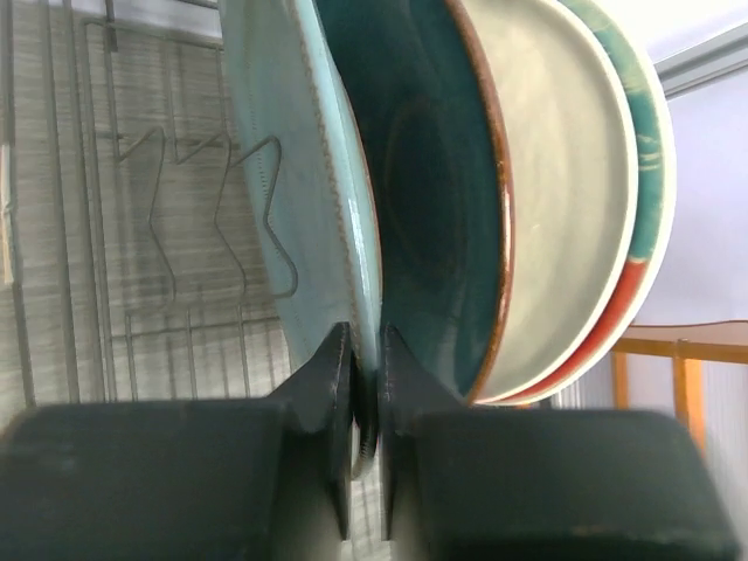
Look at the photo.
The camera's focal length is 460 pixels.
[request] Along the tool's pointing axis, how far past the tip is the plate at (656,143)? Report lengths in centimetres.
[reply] 6.0 centimetres
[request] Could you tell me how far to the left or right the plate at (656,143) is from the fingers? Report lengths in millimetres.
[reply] 103 millimetres right
